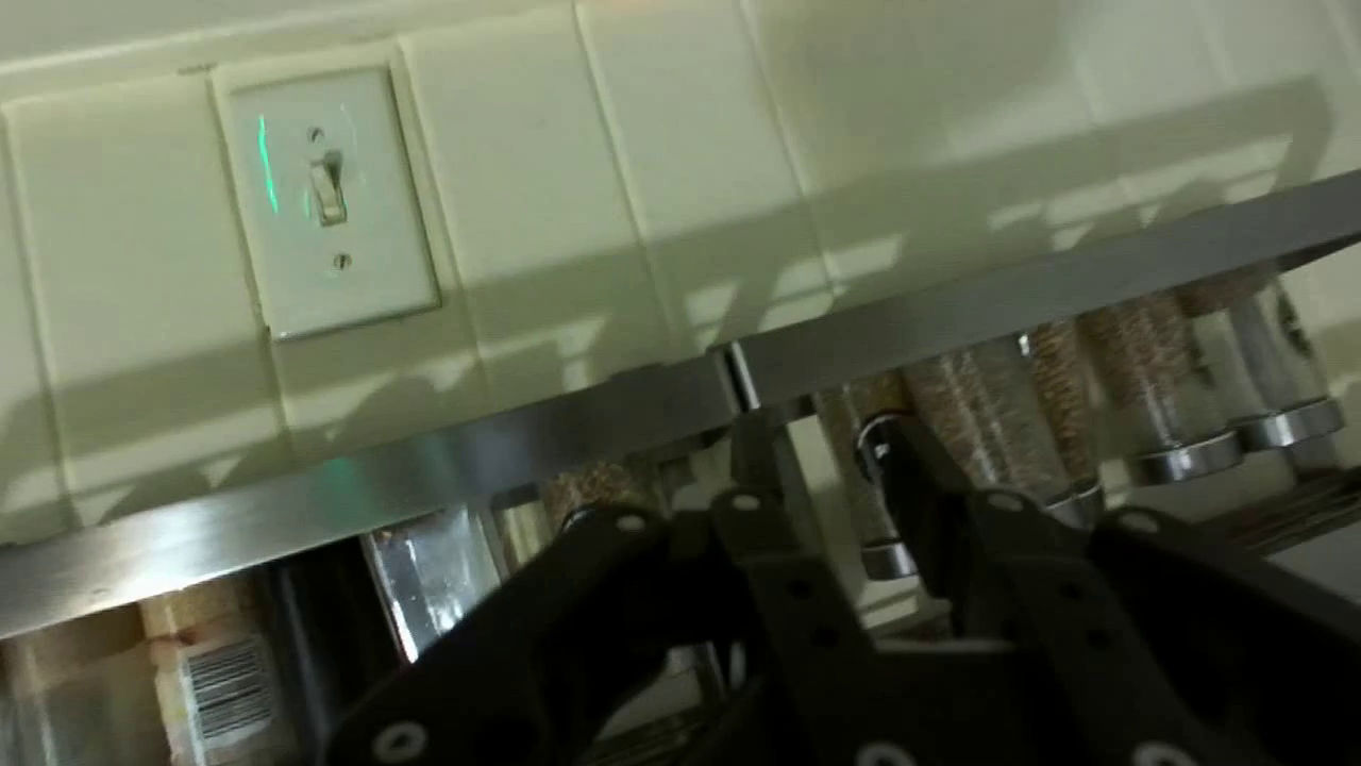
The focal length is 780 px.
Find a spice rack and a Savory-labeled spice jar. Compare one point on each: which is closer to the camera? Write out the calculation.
Spice rack: pixel (182, 544), depth ≈ 23.2 cm
Savory-labeled spice jar: pixel (1282, 411), depth ≈ 32.6 cm
Comparison: 23.2 < 32.6
Closer to the camera: spice rack
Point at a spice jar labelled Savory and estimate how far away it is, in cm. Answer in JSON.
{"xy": [1155, 376], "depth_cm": 33.3}
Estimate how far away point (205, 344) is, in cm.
32.5
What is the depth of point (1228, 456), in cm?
32.8
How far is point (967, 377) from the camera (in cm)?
28.5
